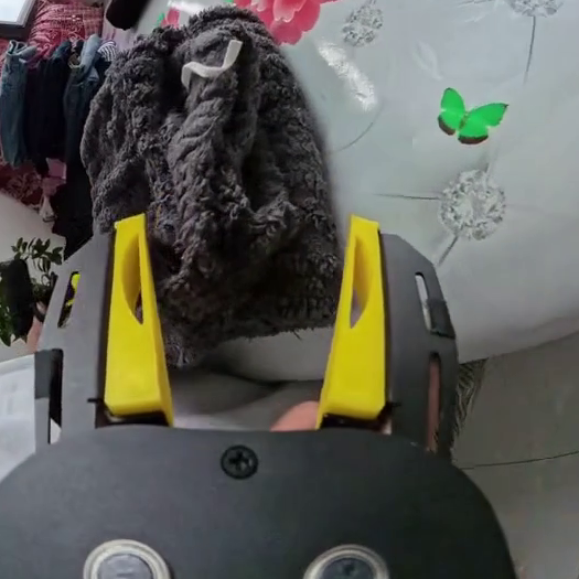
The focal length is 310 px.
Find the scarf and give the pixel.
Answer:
(214, 170)

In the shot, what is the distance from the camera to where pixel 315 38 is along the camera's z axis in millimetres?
184

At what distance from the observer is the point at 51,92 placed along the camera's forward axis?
20.94 inches

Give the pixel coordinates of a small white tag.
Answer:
(204, 70)

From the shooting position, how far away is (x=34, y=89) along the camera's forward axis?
504mm

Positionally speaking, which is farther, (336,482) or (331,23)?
(331,23)

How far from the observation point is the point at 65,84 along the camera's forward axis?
21.25 inches

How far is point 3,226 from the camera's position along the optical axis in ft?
3.49

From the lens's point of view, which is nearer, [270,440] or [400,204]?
[270,440]

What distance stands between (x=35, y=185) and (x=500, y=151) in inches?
67.36

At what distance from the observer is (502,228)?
13.5cm

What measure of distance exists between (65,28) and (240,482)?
1851 mm

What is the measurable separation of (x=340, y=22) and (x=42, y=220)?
161.7 centimetres

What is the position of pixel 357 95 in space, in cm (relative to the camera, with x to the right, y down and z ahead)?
(5.0, -12.2, 17.5)

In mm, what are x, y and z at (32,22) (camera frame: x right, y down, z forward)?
(-1274, -1308, 793)

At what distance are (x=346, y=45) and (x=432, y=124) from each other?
3.43 inches

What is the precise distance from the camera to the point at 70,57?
51.5cm

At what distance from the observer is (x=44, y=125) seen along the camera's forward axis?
58.9cm

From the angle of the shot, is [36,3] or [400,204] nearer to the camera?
[400,204]
